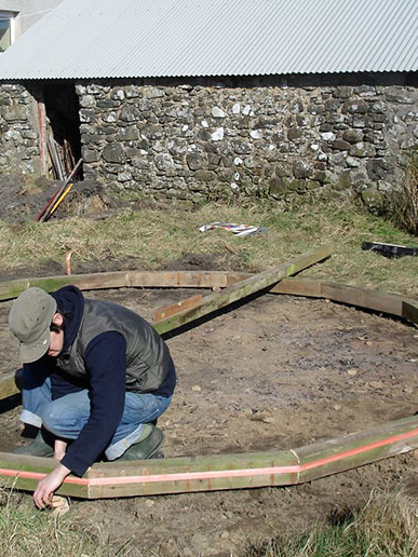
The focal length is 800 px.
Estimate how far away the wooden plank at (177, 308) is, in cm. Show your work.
Endpoints: (152, 318), (202, 298)
Real span ≈ 41.4 cm
Apparent span = √((202 − 152)² + (318 − 298)²) = 54 px
Depth = focal length × real span ÷ apparent span = 800 × 41.4 ÷ 54 = 613.3 cm
